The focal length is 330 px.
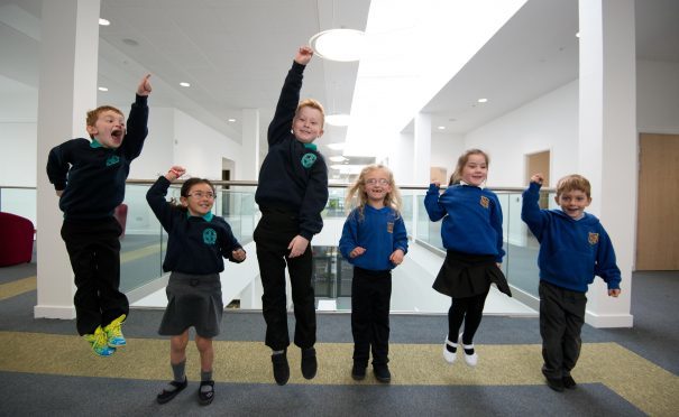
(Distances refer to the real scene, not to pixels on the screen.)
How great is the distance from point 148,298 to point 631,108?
5229mm

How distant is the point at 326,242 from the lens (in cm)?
543

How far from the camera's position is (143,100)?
1.86 meters

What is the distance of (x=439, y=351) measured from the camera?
2.41 metres

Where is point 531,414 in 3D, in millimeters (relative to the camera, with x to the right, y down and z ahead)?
(1002, 1075, 1738)

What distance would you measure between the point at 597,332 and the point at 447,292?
1832 millimetres

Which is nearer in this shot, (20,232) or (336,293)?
(20,232)

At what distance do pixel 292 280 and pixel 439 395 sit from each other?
3.58 feet

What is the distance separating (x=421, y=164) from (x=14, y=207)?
9.06 m

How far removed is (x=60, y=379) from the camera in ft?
6.48

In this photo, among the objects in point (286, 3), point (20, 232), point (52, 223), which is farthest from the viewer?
point (20, 232)

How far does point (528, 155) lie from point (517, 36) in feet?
14.4

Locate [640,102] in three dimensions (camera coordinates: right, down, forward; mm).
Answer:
(5082, -1792, 5625)

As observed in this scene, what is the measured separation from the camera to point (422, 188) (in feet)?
10.4

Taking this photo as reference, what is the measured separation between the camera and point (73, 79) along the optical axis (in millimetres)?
2811

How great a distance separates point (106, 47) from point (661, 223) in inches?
385

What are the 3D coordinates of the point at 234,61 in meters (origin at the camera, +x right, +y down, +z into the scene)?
(-1.91, -2.68, 6.04)

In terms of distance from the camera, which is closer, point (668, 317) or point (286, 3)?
point (668, 317)

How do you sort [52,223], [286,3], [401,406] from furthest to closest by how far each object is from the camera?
[286,3] → [52,223] → [401,406]

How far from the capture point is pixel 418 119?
372 inches

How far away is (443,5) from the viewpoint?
6.35 m

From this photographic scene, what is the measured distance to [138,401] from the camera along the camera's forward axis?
5.83 feet

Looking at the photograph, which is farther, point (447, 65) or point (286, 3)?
point (447, 65)
